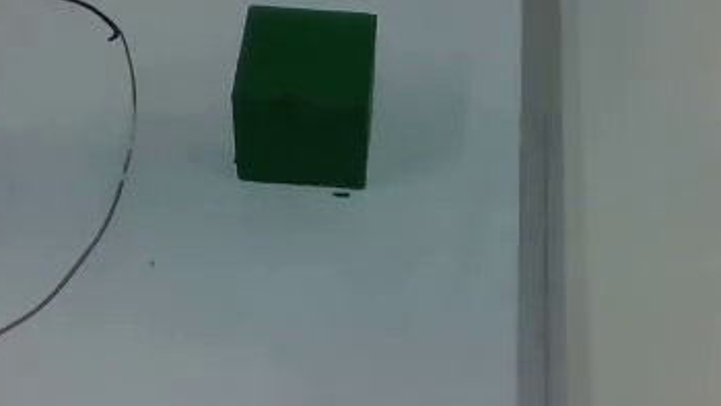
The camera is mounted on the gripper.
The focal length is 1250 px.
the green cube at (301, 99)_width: 5 cm
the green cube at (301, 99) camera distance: 45 cm
